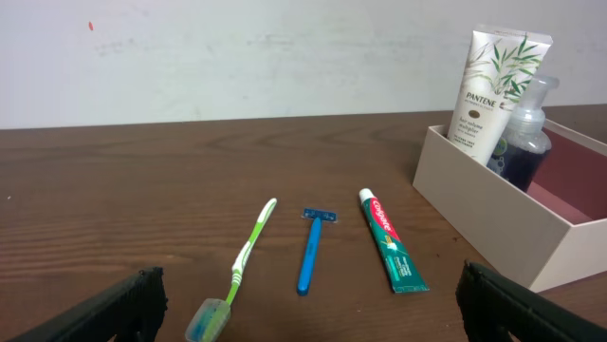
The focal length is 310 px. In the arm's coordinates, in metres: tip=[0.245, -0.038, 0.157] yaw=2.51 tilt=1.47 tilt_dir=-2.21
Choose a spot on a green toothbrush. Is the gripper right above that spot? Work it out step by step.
Green toothbrush: at (205, 327)
Spot straight below the gripper: below the image
Gap right in the image ≈ -0.069 m
Gap up in the image ≈ 0.075 m
Image right, in the arm's axes = (cos(yaw), sin(yaw)) = (cos(2.51), sin(2.51)) = (-0.807, 0.590)
Image up, in the arm's axes = (-sin(yaw), cos(yaw)) = (-0.590, -0.807)
Move = gap right · image right + gap up · image up = -0.069 · (-0.807, 0.590) + 0.075 · (-0.590, -0.807) = (0.011, -0.101) m
New position = tip + move = (0.245, -0.038) + (0.011, -0.101) = (0.256, -0.139) m
Distance to move = √(0.011² + (-0.101)²) = 0.102 m
Lined up (within 0.02 m)? 0.102 ≥ 0.02, so no
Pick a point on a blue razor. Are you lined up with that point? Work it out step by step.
Blue razor: at (313, 214)
Spot straight below the gripper: below the image
Gap right in the image ≈ 0.020 m
Gap up in the image ≈ 0.220 m
Image right, in the arm's axes = (cos(yaw), sin(yaw)) = (cos(2.51), sin(2.51)) = (-0.807, 0.590)
Image up, in the arm's axes = (-sin(yaw), cos(yaw)) = (-0.590, -0.807)
Move = gap right · image right + gap up · image up = 0.020 · (-0.807, 0.590) + 0.220 · (-0.590, -0.807) = (-0.146, -0.166) m
New position = tip + move = (0.245, -0.038) + (-0.146, -0.166) = (0.099, -0.204) m
Distance to move = √((-0.146)² + (-0.166)²) = 0.221 m
Lined up (within 0.02 m)? 0.221 ≥ 0.02, so no
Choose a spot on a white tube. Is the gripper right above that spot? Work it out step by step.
White tube: at (506, 52)
Spot straight below the gripper: below the image
Gap right in the image ≈ 0.193 m
Gap up in the image ≈ 0.245 m
Image right, in the arm's axes = (cos(yaw), sin(yaw)) = (cos(2.51), sin(2.51)) = (-0.807, 0.590)
Image up, in the arm's axes = (-sin(yaw), cos(yaw)) = (-0.590, -0.807)
Move = gap right · image right + gap up · image up = 0.193 · (-0.807, 0.590) + 0.245 · (-0.590, -0.807) = (-0.300, -0.084) m
New position = tip + move = (0.245, -0.038) + (-0.300, -0.084) = (-0.055, -0.122) m
Distance to move = √((-0.300)² + (-0.084)²) = 0.312 m
Lined up (within 0.02 m)? 0.312 ≥ 0.02, so no
